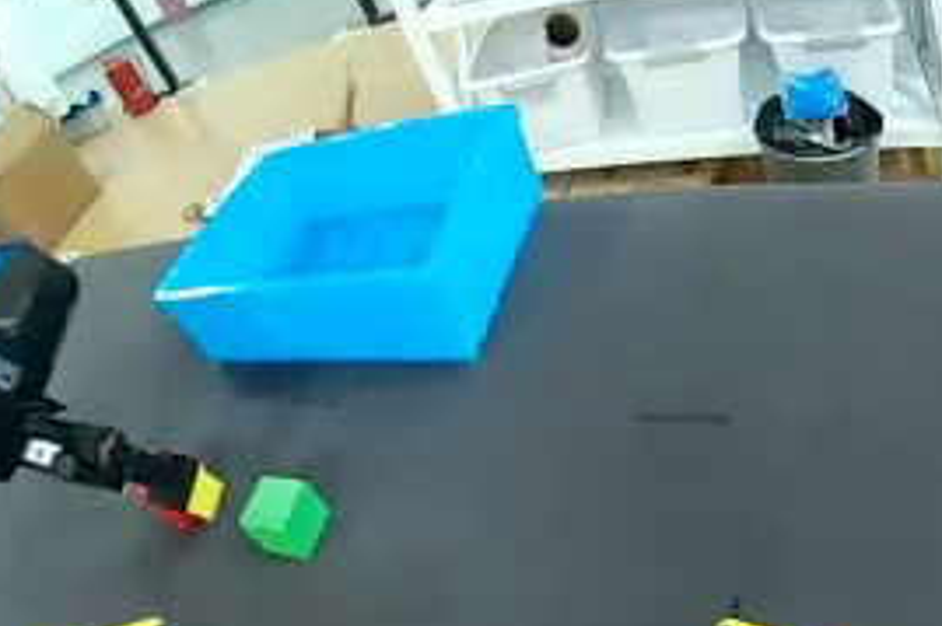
So how far is the green cube at <285, 512> from the blue plastic box at <358, 246>? 25.0 cm
Give me the width of the green cube at <285, 512>, please. 4.3 cm
From the camera's point of view, which is nearer: the green cube at <285, 512> or the blue plastic box at <358, 246>? the green cube
